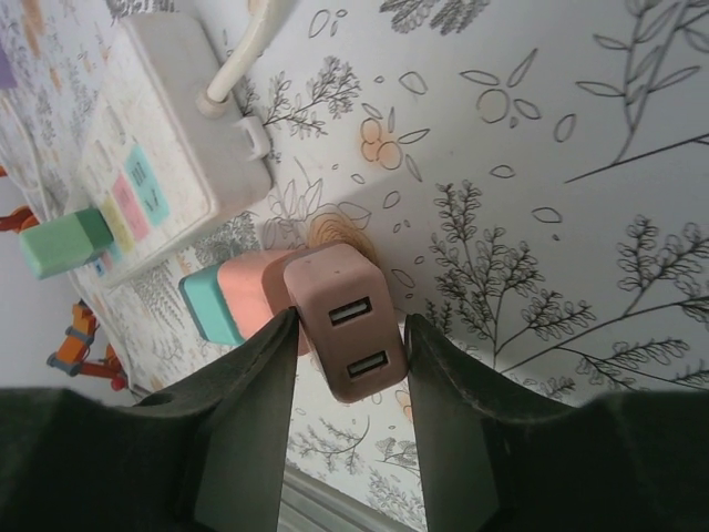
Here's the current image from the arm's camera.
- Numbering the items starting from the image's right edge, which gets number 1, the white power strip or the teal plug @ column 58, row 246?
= the white power strip
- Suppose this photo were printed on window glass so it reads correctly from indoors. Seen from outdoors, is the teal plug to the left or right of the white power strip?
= right
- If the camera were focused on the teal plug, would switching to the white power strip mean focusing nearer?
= yes
